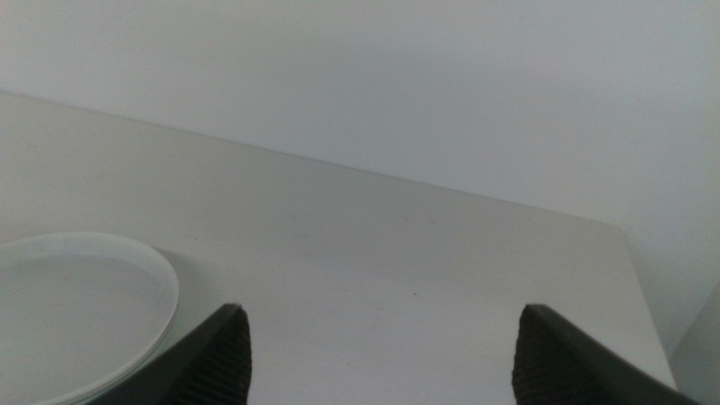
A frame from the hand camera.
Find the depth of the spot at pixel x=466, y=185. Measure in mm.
661 millimetres
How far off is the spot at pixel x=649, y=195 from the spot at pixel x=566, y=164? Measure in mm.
104 millimetres
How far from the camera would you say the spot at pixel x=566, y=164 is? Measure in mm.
625 millimetres
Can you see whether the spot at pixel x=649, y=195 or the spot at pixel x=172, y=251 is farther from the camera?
the spot at pixel x=649, y=195
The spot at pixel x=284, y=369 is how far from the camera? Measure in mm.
393 millimetres
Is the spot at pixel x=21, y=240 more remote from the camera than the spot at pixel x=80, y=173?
nope
